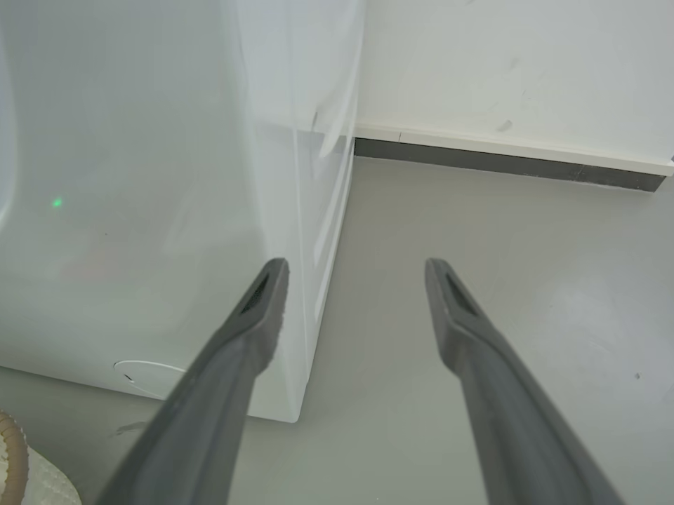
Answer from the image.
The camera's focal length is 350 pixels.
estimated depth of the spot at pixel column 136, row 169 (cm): 15
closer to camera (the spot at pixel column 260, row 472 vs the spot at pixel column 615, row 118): spot at pixel column 260, row 472
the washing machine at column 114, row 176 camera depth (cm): 15
